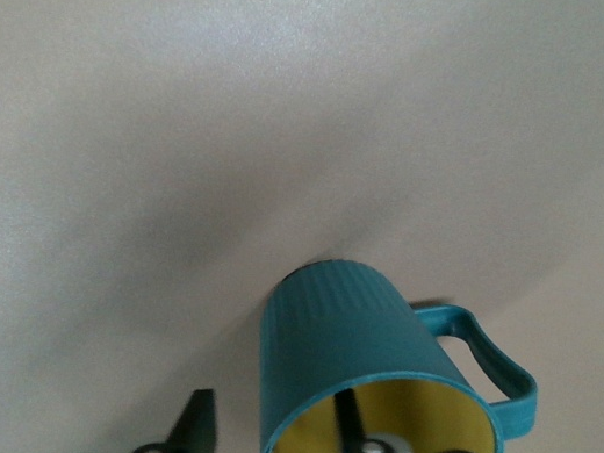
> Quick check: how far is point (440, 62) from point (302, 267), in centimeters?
About 11.2cm.
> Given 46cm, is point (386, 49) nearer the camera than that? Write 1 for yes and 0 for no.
1
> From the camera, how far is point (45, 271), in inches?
About 8.1in.
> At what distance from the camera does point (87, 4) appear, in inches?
About 6.8in.
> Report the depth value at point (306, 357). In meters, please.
About 0.155m.
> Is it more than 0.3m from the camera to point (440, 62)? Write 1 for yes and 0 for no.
0
